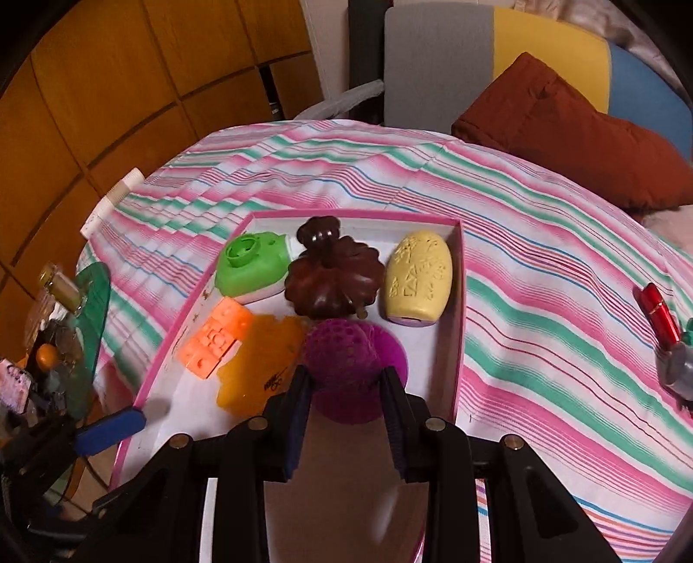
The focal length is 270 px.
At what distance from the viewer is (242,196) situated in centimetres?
30.3

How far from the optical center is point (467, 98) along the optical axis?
1.877ft

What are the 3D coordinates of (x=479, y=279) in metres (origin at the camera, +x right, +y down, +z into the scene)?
(0.100, -0.017, 0.180)

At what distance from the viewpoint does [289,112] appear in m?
0.96

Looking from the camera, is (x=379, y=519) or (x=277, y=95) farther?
(x=277, y=95)

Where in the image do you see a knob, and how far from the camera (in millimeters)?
[331, 277], 152 millimeters

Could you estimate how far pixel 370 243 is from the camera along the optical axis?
0.21 m

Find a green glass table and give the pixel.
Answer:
(87, 329)

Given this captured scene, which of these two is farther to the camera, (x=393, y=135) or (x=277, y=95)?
(x=277, y=95)

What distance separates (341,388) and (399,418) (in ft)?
0.10

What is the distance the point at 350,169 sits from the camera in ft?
0.85

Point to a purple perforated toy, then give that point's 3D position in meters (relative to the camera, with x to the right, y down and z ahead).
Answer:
(351, 368), at (0.002, 0.025, 0.099)

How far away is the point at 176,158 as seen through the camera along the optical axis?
0.55 m

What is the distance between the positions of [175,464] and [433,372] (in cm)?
13.4

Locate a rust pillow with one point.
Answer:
(572, 134)

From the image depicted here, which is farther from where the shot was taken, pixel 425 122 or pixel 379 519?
pixel 425 122

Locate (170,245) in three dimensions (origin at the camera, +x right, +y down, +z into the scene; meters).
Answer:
(-0.225, -0.074, 0.284)

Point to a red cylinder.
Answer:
[658, 312]

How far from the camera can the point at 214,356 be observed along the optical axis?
0.17 m

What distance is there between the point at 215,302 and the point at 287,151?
28.4 centimetres

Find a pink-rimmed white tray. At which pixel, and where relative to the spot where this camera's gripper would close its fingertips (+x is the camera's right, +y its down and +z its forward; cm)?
(459, 277), offset (6.8, -5.2, 2.2)

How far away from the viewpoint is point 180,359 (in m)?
0.16

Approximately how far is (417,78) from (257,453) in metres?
0.98
